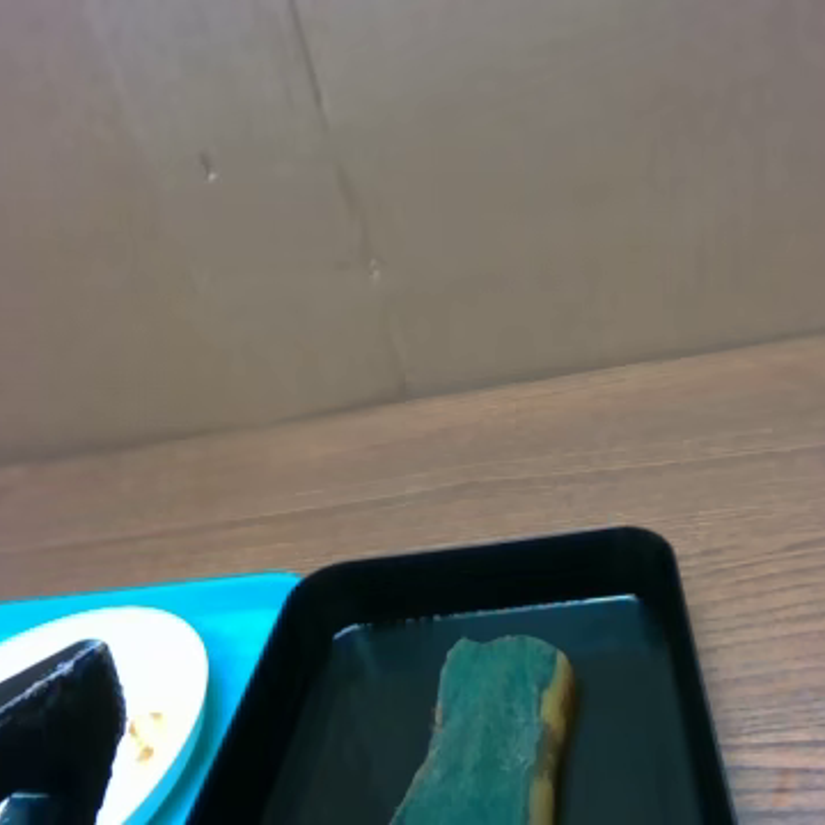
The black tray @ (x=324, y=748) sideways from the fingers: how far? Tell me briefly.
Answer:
65 millimetres left, roughly.
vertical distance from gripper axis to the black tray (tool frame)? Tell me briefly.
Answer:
Target offset 195 millimetres down.
